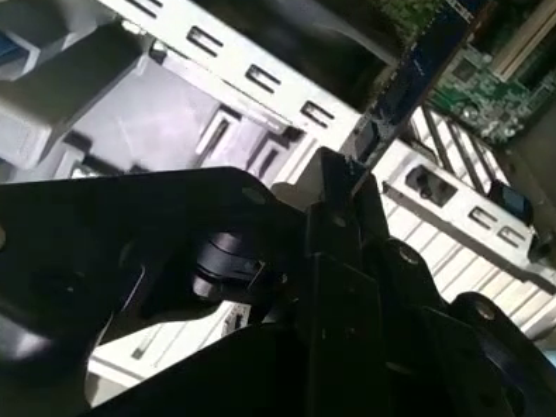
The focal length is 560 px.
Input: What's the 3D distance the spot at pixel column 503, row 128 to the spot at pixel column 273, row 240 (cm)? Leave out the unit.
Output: 29.0
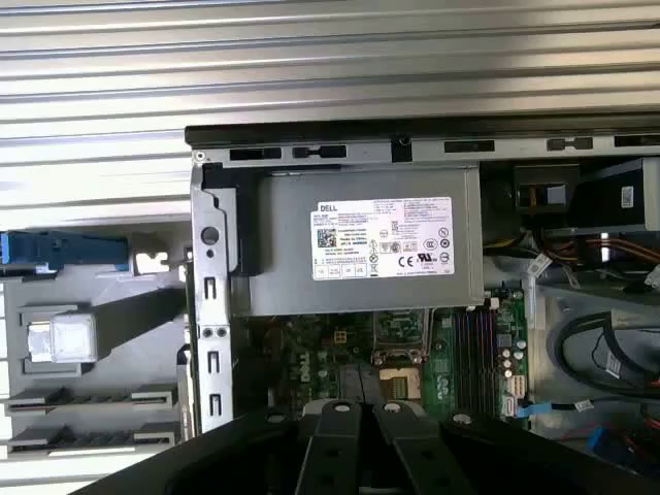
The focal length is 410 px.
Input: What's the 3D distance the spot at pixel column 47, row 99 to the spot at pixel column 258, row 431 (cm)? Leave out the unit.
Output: 41.4
